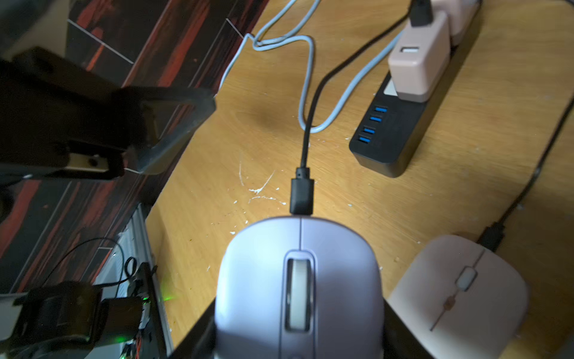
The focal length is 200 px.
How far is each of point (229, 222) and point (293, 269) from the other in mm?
272

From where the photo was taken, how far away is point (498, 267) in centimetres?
12.4

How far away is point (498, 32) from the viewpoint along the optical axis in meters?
0.178

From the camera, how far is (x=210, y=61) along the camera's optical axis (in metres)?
0.547

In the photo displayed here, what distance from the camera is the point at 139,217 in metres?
0.552

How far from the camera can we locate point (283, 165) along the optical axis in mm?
284

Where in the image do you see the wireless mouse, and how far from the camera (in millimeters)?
(298,285), 64 millimeters

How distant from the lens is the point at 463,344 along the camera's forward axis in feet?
0.392

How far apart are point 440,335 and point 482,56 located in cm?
21.6

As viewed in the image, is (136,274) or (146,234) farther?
(146,234)

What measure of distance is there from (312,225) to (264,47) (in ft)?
1.474

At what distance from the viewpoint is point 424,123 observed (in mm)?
175

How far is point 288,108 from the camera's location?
32.0cm

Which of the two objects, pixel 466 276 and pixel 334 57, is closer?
pixel 466 276

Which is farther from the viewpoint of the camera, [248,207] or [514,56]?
[248,207]

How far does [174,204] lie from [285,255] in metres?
0.468

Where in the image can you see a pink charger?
[419,62]

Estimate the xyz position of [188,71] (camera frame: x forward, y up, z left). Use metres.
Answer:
(0.524, 0.259, 0.268)

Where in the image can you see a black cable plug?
(301, 194)

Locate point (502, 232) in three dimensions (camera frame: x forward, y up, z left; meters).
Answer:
(0.137, -0.035, -0.144)

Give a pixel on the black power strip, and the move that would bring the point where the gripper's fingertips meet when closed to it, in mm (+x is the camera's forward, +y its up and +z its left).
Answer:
[397, 130], offset (76, 88, -90)
